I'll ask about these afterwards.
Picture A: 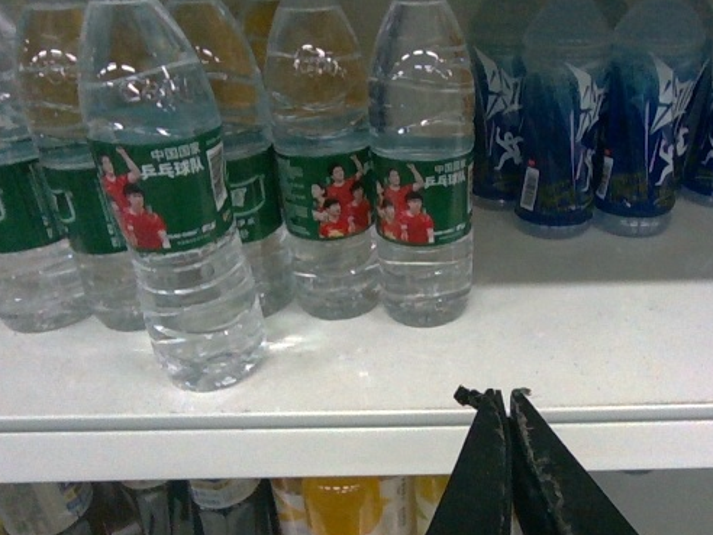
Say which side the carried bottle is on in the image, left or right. left
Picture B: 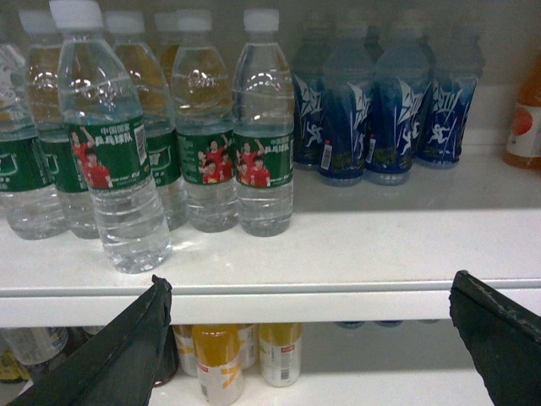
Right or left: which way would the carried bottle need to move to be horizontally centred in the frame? right
